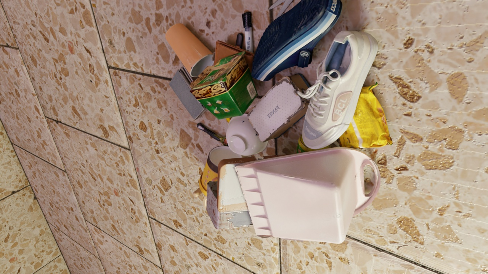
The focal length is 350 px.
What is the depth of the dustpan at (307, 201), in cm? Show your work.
Edge pixels: (239, 182), (380, 182)
True size across the view ~ 30.7 cm
Size in pixels = 380 - 239 = 141 px
Distance from the camera = focal length * true size / size in pixels = 350 * 30.7 / 141 = 76.2 cm
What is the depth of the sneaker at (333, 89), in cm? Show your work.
Edge pixels: (352, 30), (309, 148)
True size across the view ~ 23.3 cm
Size in pixels = sqrt((352 - 309)**2 + (148 - 30)**2) = 126 px
Distance from the camera = focal length * true size / size in pixels = 350 * 23.3 / 126 = 64.7 cm
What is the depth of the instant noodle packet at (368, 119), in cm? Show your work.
Edge pixels: (375, 82), (375, 147)
True size across the view ~ 12.9 cm
Size in pixels = 147 - 82 = 65 px
Distance from the camera = focal length * true size / size in pixels = 350 * 12.9 / 65 = 69.5 cm
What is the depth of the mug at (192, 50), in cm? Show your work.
Edge pixels: (171, 26), (204, 68)
True size across the view ~ 13.5 cm
Size in pixels = sqrt((204 - 171)**2 + (68 - 26)**2) = 53 px
Distance from the camera = focal length * true size / size in pixels = 350 * 13.5 / 53 = 89.2 cm
